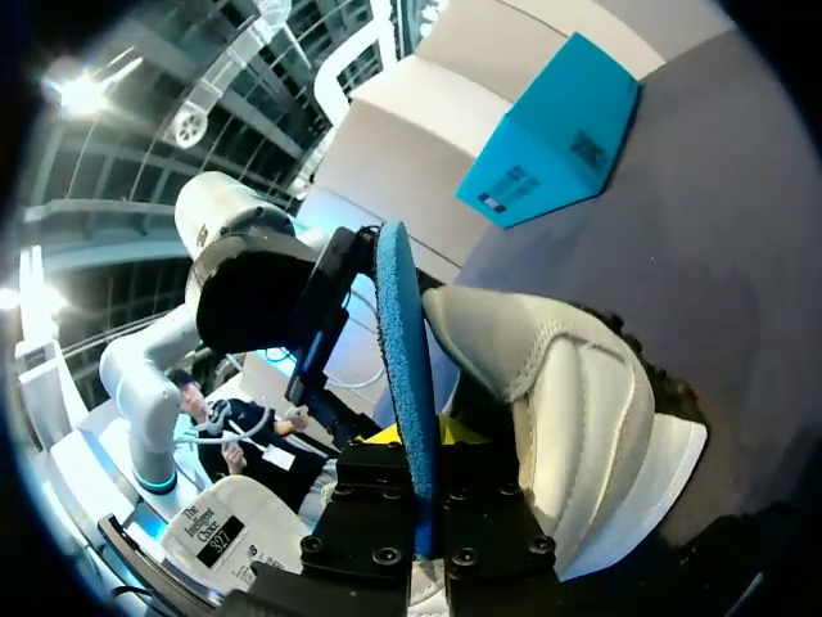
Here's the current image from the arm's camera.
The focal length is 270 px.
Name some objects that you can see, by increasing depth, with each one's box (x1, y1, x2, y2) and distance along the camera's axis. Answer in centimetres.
- white leather shoe: [424, 285, 706, 580], 5.7 cm
- blue box: [456, 33, 640, 228], 23.1 cm

